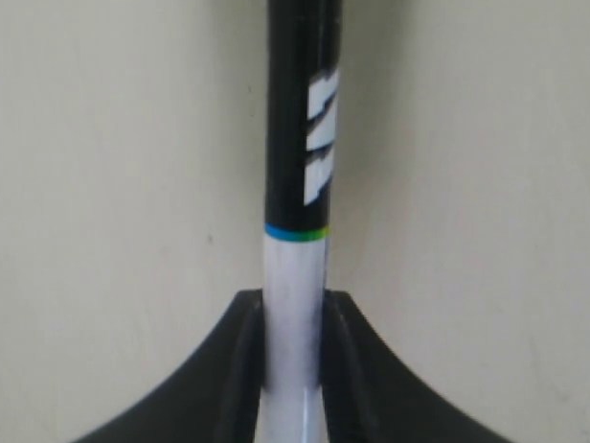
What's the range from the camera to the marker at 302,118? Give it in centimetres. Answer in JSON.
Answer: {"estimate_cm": 8.7}
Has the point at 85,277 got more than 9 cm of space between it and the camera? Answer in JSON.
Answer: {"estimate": true}
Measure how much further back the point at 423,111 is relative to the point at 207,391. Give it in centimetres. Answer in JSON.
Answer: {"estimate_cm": 6.2}
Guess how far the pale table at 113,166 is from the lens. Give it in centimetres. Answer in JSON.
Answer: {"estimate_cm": 15.3}
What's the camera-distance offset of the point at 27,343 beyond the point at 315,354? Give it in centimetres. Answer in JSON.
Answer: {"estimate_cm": 7.5}
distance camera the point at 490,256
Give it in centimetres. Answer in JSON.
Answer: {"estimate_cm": 15.1}
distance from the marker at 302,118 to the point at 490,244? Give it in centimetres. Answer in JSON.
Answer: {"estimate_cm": 9.0}
